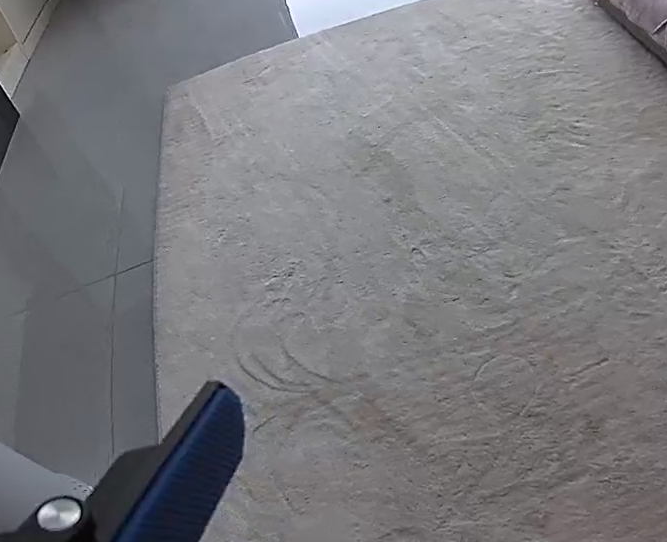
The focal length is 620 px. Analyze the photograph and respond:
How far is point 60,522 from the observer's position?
0.079 metres

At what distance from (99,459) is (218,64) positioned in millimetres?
762

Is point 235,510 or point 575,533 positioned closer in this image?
point 575,533

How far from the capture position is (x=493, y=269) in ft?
2.167

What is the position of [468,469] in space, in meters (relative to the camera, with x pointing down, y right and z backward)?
(0.186, 0.119, -0.541)

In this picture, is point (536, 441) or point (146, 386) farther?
point (146, 386)

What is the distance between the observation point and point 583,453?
1.679 feet

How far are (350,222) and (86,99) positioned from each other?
793mm

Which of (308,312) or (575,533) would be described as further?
(308,312)

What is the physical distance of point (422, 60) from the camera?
0.928m

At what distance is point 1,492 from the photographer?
1.429 feet

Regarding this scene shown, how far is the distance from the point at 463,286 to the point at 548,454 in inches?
8.36

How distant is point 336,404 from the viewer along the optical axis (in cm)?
62.5

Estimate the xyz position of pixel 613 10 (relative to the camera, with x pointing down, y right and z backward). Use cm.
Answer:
(-41.8, 43.5, -84.3)

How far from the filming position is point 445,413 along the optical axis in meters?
0.581

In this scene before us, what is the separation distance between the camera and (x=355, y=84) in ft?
3.078

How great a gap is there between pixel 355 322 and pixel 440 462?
0.621 feet

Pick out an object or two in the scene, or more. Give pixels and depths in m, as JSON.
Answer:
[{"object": "pale shaggy rug", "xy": [461, 214], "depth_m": 0.720}]
